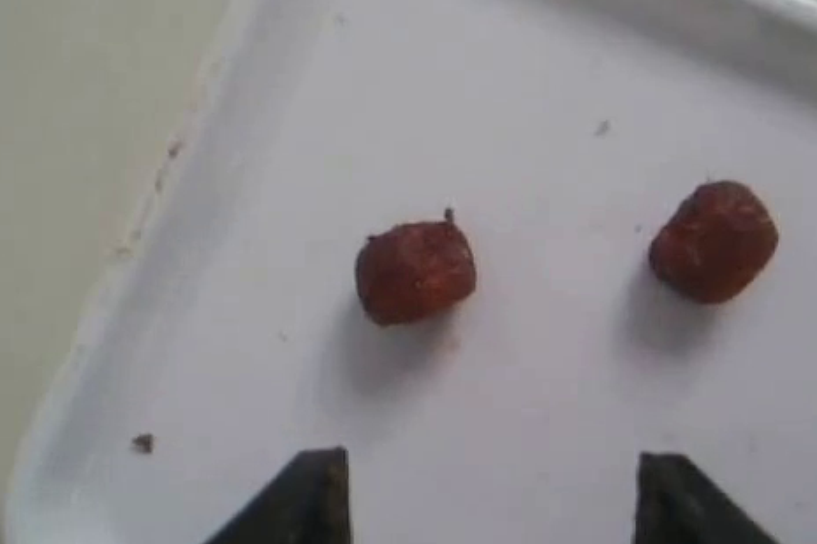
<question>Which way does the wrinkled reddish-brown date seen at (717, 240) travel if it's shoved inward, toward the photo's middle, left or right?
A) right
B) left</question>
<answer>B</answer>
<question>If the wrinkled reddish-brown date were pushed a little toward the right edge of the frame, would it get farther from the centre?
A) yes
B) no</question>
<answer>A</answer>
